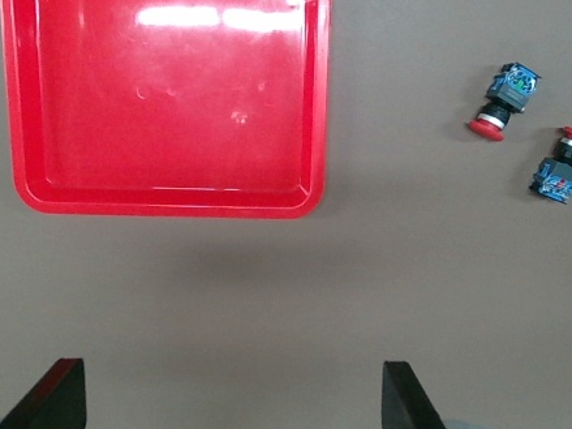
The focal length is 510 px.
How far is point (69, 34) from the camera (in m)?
0.535
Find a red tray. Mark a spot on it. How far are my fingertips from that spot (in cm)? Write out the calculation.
Where the fingertips would meet: pixel (235, 371), depth ≈ 16.4 cm
Red tray: pixel (166, 77), depth ≈ 54.4 cm
Forward = object depth - fingertip depth = 54.4 - 16.4 = 38.0 cm
Right of the fingertips ≈ -9.8 cm
Down from the fingertips ≈ -17.3 cm
Straight-line distance = √(forward² + right² + down²) = √(38.0² + (-9.8)² + (-17.3)²) = 42.9 cm
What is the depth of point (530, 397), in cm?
61.7
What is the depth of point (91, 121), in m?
0.554
